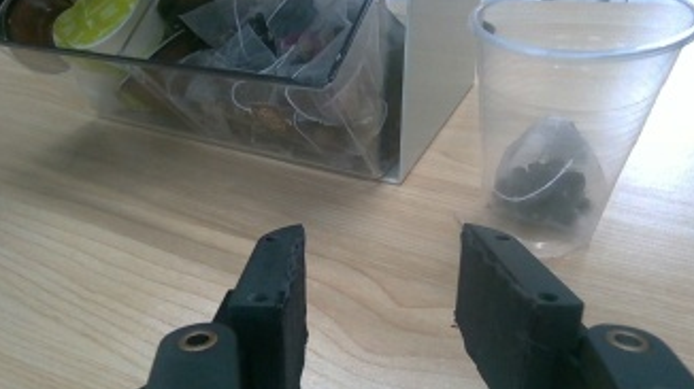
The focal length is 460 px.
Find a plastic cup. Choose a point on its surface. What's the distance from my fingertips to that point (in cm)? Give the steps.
Where the fingertips would meet: at (380, 262), depth: about 11.2 cm
Plastic cup: at (599, 24), depth: about 16.9 cm
Forward = object depth - fingertip depth = 16.9 - 11.2 = 5.7 cm
Right of the fingertips: about 8.5 cm
Down from the fingertips: about -8.4 cm
Distance = sqrt(forward^2 + right^2 + down^2) = sqrt(5.7^2 + 8.5^2 + (-8.4)^2) = 13.2 cm
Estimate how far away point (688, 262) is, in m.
0.188
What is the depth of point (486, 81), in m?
0.167
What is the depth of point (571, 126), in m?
0.155
